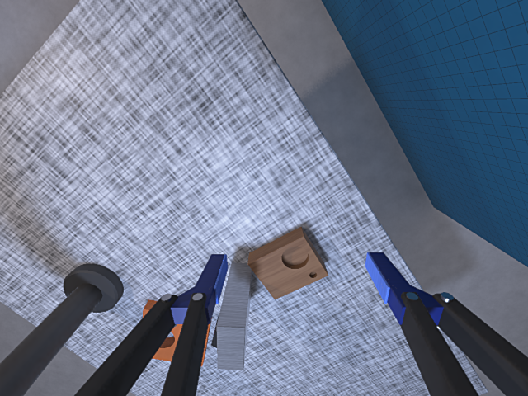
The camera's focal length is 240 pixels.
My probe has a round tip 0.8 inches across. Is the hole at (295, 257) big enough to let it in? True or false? true
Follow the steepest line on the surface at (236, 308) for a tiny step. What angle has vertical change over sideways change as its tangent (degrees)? roughly 90°
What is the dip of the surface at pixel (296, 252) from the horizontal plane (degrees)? roughly 0°
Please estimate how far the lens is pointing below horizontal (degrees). roughly 68°
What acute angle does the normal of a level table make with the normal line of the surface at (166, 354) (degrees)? roughly 0°
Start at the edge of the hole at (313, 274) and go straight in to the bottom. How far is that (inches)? roughly 0.3 inches
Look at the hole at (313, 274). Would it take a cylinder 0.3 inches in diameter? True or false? true
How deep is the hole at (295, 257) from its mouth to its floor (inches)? roughly 0.4 inches
